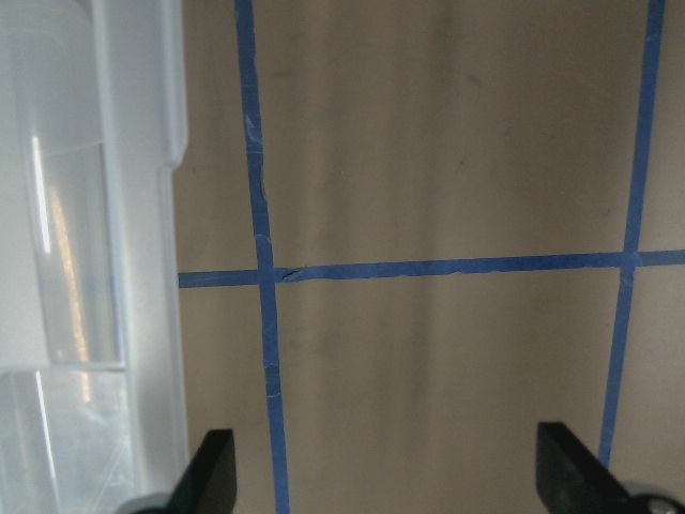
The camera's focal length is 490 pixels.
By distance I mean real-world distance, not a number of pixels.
Distance between the spot at (596, 312) and the spot at (549, 105) please 14.2 centimetres
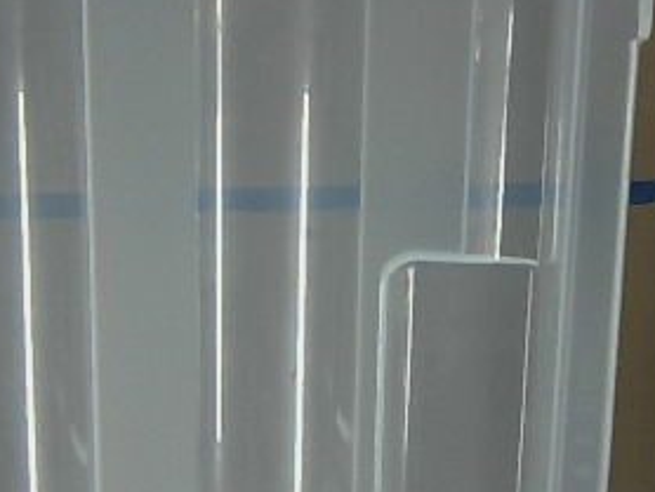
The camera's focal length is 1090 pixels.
Distance between the spot at (597, 486) and the spot at (361, 85) please 20.7 centimetres
